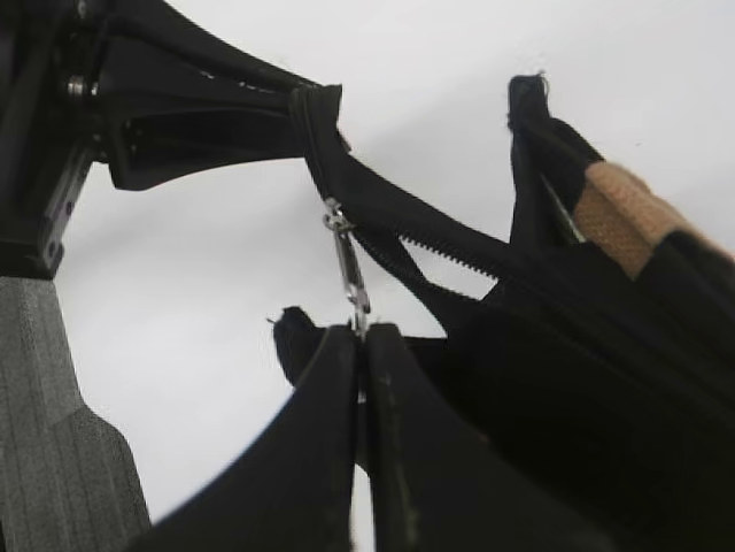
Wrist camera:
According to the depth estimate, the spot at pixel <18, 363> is 1404 mm from the camera.
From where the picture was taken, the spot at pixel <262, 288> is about 375 mm away.
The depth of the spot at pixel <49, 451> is 1266 mm.
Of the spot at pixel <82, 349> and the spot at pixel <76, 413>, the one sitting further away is the spot at pixel <76, 413>.
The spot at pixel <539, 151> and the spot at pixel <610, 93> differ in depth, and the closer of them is the spot at pixel <539, 151>.
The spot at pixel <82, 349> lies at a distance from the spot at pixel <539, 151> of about 371 mm.
